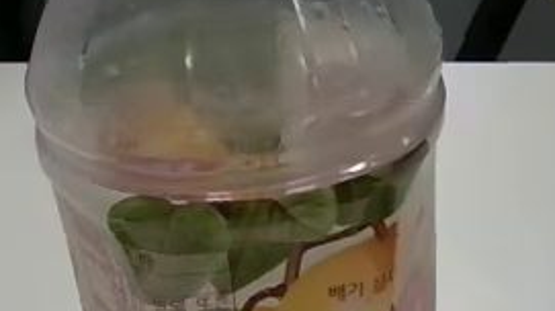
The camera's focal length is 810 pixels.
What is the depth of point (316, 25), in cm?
10.7
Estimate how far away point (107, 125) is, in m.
0.111
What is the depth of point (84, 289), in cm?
13.7
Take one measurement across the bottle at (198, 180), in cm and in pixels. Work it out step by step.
Physical size ≈ 5.8 cm
Edges: (55, 191), (433, 163)
Apparent size = √((433 − 55)² + (191 − 163)²) = 379 px
